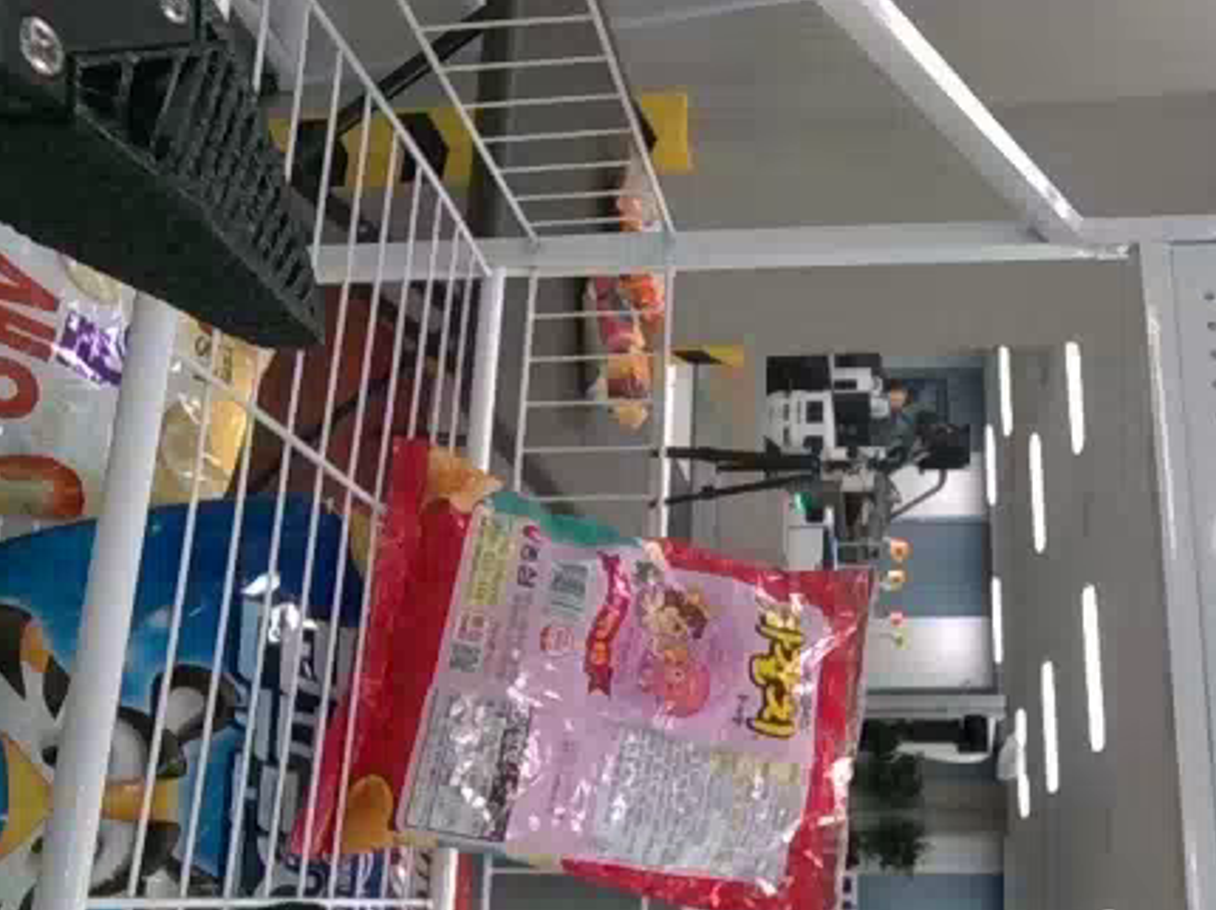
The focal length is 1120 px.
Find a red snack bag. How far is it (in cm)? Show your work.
Pixel: (620, 710)
Edge pixels: (370, 649), (858, 731)
Span in the image = sqrt((858 - 370)^2 + (731 - 649)^2) = 495 px
True span: about 22.0 cm
Depth = focal length * true span / span in the image = 1120 * 22.0 / 495 = 49.8 cm
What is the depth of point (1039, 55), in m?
1.87
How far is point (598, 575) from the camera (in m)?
0.47
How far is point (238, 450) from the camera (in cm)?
58.7
